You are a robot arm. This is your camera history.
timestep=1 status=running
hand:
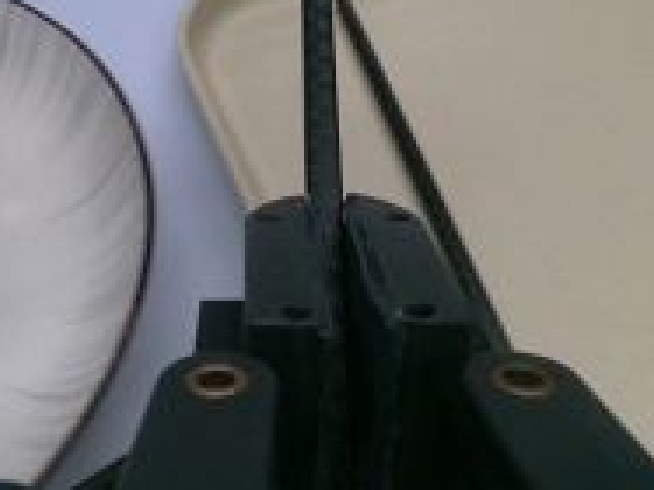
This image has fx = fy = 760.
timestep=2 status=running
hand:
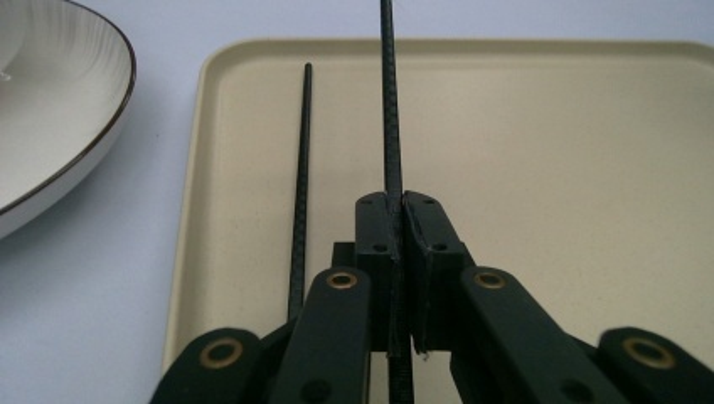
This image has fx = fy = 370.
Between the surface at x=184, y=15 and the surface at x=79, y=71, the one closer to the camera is the surface at x=79, y=71.
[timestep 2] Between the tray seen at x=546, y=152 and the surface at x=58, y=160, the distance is 9.1 inches.
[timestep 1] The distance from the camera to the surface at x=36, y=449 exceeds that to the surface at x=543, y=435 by 2.9 inches.
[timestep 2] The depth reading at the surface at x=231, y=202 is 6.0 inches.
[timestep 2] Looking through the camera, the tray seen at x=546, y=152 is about 7.7 inches away.
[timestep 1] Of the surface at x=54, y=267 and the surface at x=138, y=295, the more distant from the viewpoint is the surface at x=54, y=267.
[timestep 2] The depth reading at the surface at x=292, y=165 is 6.7 inches.
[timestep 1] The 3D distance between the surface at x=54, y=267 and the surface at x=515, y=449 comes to 5.3 inches.
